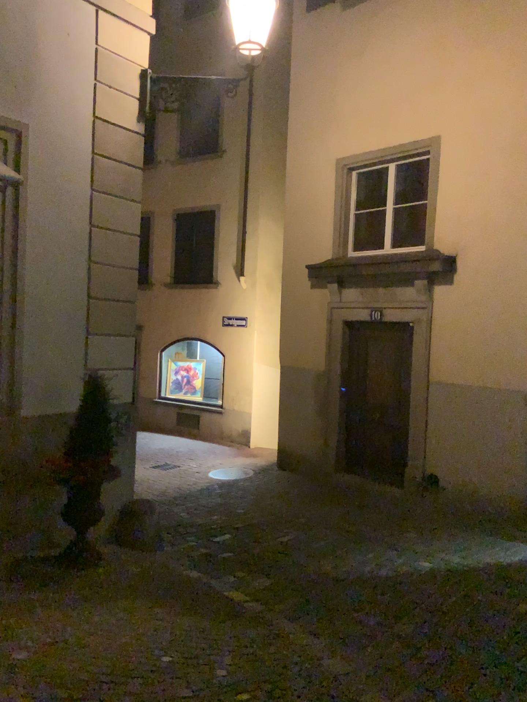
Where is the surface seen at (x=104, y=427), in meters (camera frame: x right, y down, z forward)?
(-1.24, 0.66, 4.59)

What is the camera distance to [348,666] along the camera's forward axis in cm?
330

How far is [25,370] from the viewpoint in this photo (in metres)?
4.74

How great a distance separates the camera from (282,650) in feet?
11.3

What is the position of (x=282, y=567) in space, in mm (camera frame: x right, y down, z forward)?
(169, 1867, 4863)

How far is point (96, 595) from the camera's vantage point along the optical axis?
12.8 feet

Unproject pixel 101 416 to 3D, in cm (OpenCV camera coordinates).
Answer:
(-126, 58, 459)

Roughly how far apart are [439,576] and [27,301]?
400 centimetres

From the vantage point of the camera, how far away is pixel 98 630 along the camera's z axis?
11.1ft

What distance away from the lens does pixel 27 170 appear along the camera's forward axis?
16.2 feet

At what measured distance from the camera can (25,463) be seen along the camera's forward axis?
179 inches

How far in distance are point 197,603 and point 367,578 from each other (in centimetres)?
146

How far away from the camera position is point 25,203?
15.1ft

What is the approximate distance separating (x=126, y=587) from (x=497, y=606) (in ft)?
8.62

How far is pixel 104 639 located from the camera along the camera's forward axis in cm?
329
